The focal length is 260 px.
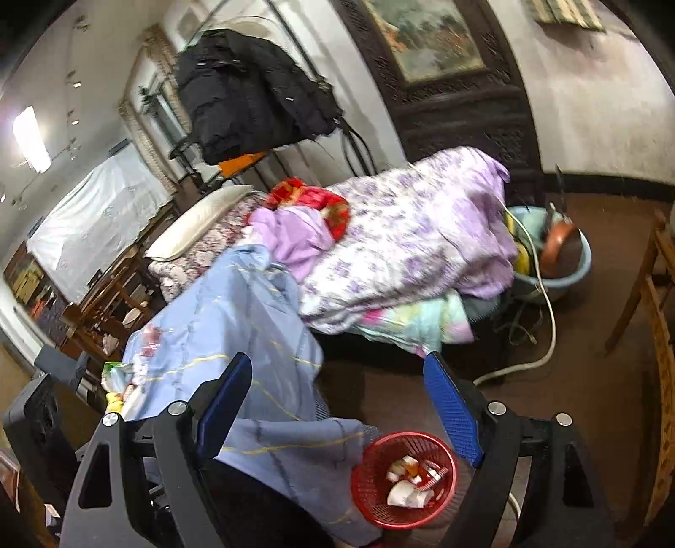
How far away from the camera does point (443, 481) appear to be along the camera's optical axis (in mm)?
404

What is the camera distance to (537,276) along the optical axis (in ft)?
1.793

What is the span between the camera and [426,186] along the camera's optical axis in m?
0.740

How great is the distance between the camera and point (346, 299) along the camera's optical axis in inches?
21.54

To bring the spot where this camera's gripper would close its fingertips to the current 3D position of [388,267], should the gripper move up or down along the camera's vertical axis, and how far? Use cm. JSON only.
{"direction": "up", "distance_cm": 7.4}

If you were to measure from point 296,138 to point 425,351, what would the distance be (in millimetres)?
1003

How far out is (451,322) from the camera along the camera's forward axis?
17.59 inches

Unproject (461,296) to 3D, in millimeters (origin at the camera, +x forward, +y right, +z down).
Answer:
(446, 227, 17)

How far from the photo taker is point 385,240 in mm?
548

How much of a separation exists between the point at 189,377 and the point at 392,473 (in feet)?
1.491

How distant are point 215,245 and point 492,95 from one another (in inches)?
56.76

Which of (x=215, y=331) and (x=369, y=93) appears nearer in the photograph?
(x=215, y=331)

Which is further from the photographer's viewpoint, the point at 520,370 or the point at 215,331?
the point at 520,370

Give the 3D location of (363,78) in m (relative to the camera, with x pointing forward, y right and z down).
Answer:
(1.014, 0.122, -1.071)

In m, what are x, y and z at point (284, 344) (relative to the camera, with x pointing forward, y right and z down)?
(0.581, -0.125, 0.132)

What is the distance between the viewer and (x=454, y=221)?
0.391m

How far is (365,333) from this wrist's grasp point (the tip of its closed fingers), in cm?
47.4

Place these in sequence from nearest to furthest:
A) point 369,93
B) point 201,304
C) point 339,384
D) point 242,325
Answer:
point 242,325 → point 201,304 → point 339,384 → point 369,93

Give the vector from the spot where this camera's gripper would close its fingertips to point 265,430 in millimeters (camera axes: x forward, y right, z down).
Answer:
(164, -97, 150)

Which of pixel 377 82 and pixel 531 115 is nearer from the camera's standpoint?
pixel 531 115

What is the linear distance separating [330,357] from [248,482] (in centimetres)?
67.3

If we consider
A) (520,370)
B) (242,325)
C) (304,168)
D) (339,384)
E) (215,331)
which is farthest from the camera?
(304,168)

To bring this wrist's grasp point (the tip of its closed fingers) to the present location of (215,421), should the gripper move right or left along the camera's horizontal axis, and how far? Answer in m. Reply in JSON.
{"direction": "left", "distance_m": 0.045}

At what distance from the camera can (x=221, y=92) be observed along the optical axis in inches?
26.79

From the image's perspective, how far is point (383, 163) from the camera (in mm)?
1363

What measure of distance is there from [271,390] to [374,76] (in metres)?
1.157

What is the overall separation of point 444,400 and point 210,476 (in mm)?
318
